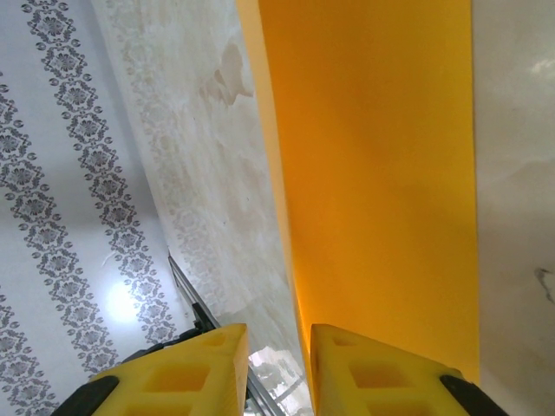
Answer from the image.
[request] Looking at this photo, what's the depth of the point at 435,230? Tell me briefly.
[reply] Maybe 9.1 cm.
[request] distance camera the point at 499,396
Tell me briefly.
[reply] The camera is 9.1 cm from the point at 499,396.
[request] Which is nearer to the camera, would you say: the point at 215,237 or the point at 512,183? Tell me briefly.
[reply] The point at 512,183, by the look of it.
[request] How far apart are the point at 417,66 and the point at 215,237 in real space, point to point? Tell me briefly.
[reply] They're about 25.7 cm apart.
